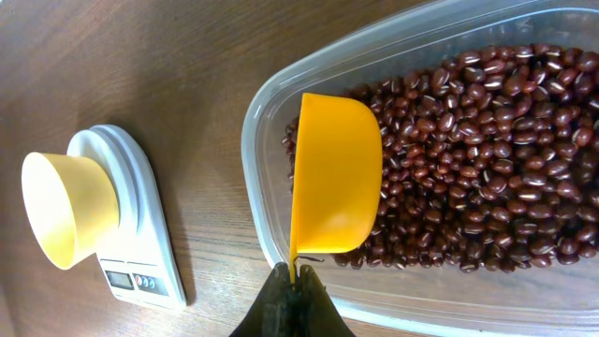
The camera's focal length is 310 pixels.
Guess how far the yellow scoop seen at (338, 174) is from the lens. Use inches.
around 4.0 inches
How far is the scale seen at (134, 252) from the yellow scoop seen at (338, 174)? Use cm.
around 32.4 centimetres
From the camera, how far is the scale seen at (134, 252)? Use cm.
around 34.2 centimetres
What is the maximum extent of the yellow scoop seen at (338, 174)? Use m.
around 0.056 metres
